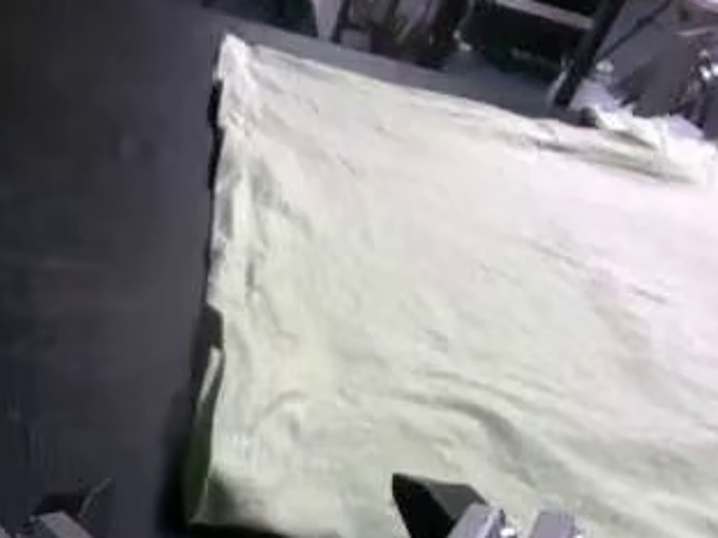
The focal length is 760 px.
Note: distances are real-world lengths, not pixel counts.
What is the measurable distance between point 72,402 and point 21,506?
46 millimetres

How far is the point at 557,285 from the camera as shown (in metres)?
0.440

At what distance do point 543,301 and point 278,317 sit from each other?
6.43 inches

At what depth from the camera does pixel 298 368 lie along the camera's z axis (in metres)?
0.298

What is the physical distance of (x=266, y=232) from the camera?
37.8 centimetres

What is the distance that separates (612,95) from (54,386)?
3229mm

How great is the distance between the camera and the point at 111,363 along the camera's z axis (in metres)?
0.266

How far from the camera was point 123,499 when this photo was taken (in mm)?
220

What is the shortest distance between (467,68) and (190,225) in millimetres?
3693

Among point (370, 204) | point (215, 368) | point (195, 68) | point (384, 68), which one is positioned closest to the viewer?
point (215, 368)

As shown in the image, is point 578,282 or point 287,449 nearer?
point 287,449

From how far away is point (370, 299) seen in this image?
0.364 m

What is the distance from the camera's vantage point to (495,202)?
49.9 cm

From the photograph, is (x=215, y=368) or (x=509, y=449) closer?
(x=215, y=368)

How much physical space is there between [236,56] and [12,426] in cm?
38.8

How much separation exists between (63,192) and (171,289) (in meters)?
0.082

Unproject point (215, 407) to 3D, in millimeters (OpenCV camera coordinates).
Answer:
(-49, 47, 254)

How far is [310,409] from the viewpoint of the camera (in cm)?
28.0

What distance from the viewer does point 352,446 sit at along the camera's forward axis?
272 millimetres

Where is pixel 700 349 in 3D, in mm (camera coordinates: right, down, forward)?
(178, 44, 434)

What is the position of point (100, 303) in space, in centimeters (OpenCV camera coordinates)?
(-10.3, 1.4, 29.1)

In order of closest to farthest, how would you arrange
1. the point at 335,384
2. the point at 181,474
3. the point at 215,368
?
the point at 181,474 < the point at 215,368 < the point at 335,384

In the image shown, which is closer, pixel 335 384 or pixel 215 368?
pixel 215 368
